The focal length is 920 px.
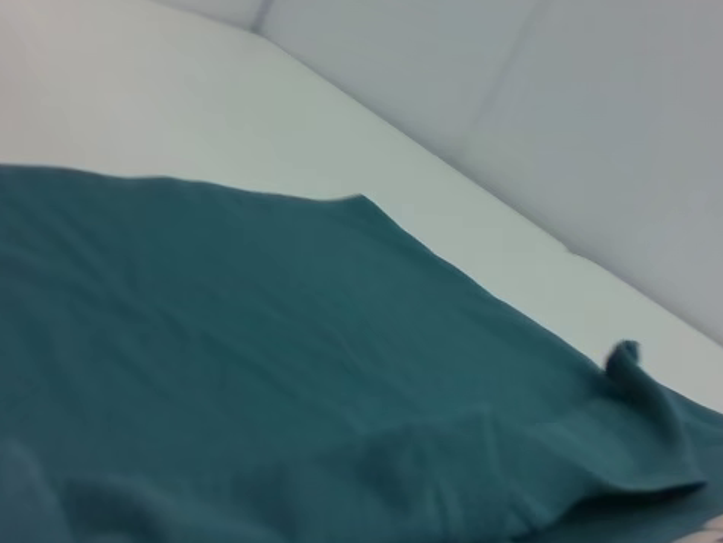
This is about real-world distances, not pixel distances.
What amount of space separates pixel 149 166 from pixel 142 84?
8.20 inches

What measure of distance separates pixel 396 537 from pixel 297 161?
1.586 ft

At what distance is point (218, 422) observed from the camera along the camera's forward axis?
371mm

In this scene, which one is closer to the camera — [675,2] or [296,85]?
[675,2]

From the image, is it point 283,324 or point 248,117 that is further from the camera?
point 248,117

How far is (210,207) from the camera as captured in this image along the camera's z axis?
588 millimetres

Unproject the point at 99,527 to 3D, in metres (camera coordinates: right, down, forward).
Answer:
(-0.081, 0.079, 0.286)

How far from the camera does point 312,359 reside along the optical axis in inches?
18.10

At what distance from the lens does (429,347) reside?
542 mm

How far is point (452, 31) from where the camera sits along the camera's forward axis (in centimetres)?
111.7

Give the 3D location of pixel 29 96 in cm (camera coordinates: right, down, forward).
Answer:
(-22.5, -11.9, 62.6)

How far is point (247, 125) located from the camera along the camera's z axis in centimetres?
82.7

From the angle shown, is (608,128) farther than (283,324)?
Yes

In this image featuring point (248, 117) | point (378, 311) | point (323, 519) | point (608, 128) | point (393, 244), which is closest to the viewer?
point (323, 519)

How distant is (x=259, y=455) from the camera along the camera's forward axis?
364mm

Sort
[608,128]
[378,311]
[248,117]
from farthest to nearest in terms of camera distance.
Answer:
1. [608,128]
2. [248,117]
3. [378,311]

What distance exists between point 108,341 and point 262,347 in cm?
8.3

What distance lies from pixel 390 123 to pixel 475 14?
168 millimetres

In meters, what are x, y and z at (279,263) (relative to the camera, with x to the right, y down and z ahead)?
(-0.049, -0.005, 0.555)

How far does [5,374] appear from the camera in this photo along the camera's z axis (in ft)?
1.098

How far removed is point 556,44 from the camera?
1.035 metres

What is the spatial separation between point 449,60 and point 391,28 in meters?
0.101

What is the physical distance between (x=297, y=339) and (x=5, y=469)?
20.8cm
